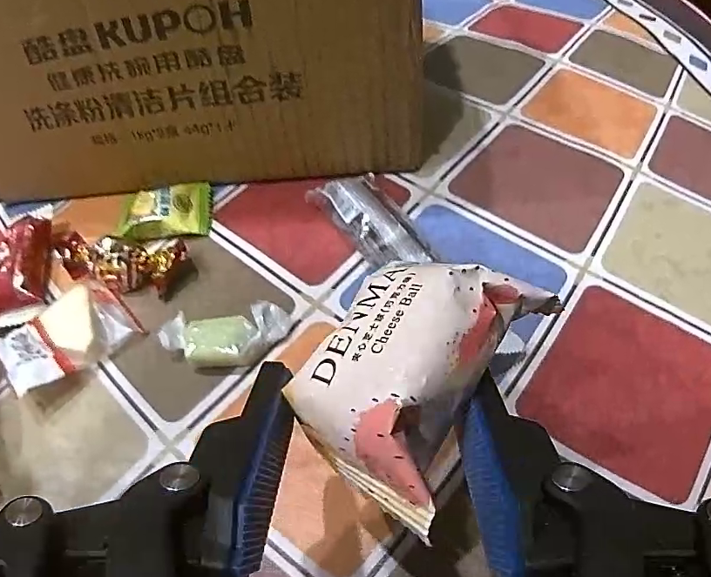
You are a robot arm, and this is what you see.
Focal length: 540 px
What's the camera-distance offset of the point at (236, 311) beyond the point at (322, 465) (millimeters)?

39

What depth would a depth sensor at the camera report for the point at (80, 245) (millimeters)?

216

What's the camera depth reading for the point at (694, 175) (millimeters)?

233

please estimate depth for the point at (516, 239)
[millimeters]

217

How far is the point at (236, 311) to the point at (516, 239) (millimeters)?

117

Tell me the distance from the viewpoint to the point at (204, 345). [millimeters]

185

